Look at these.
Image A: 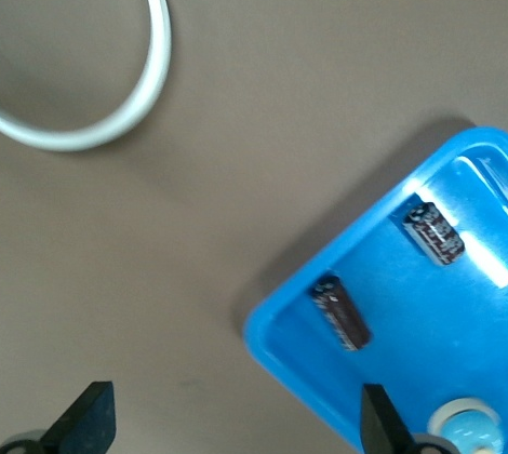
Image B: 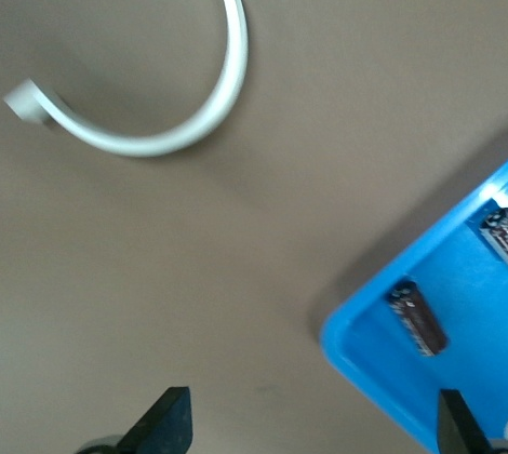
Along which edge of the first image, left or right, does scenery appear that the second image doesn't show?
right
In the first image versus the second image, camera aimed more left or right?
right
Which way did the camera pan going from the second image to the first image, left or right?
right
